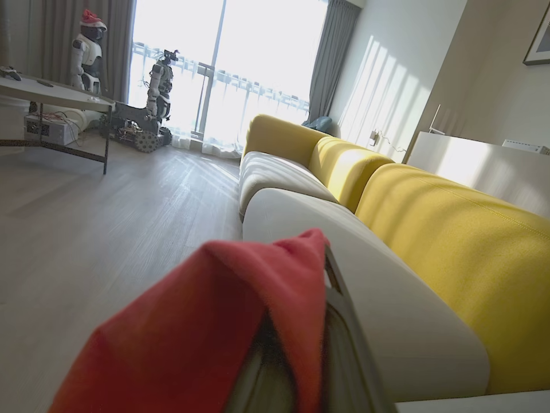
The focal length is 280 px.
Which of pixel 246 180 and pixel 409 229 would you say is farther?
pixel 246 180

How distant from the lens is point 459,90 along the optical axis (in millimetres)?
1797

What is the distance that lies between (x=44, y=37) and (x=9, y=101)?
4.929ft

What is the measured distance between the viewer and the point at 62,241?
1.277 metres

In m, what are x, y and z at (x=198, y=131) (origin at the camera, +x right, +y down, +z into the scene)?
(-0.936, -0.932, 3.661)

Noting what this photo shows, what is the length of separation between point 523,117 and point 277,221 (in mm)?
1519

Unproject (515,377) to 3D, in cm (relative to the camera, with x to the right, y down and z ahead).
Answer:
(57.3, 41.0, 60.7)

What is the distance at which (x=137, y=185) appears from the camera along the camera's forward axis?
208.6 centimetres

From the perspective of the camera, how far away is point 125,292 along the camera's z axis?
3.538ft

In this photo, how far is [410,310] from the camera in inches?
27.83

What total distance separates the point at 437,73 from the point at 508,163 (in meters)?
0.956

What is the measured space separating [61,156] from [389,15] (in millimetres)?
3137

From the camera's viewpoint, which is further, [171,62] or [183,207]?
[171,62]

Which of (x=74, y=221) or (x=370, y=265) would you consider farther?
(x=74, y=221)

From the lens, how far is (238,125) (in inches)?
145.78

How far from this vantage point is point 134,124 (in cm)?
308.1

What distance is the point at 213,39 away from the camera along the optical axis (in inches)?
134.42
